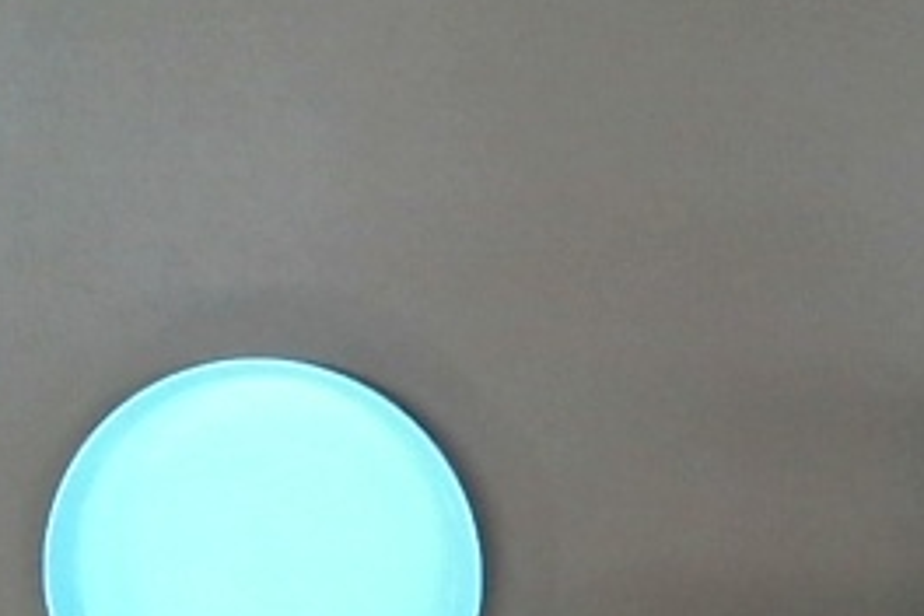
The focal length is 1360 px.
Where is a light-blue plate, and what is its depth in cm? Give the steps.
Position in the image: (260, 565)
Edges: (47, 572), (481, 572)
Size in the image = 481 − 47 = 434 px
True size ≈ 18.7 cm
Depth = focal length × true size / size in the image = 1360 × 18.7 / 434 = 58.6 cm
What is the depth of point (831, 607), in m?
0.597
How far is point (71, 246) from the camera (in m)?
0.575
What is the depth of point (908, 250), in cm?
57.5
